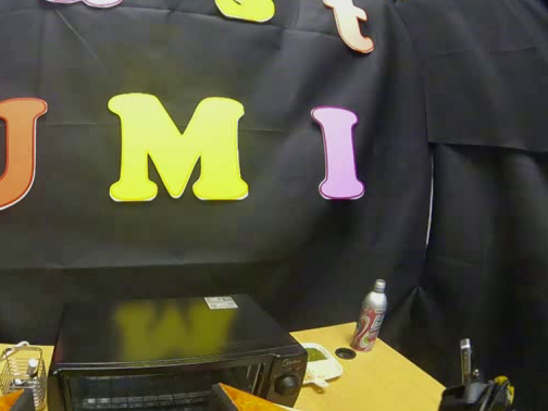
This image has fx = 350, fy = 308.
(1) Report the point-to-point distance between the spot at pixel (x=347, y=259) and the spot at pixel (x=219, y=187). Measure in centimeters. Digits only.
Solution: 45.8
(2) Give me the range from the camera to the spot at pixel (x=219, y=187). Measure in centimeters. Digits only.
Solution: 83.9
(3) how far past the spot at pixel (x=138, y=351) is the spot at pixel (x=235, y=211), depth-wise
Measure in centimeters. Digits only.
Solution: 50.4
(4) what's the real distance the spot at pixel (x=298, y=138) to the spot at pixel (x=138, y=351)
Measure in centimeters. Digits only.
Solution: 74.9
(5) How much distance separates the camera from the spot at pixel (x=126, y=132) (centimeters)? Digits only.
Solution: 72.5
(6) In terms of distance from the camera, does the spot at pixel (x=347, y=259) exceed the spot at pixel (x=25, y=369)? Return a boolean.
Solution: true
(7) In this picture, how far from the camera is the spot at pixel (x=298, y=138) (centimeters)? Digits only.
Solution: 94.2
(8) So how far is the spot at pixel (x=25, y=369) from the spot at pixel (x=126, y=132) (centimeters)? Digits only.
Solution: 61.2
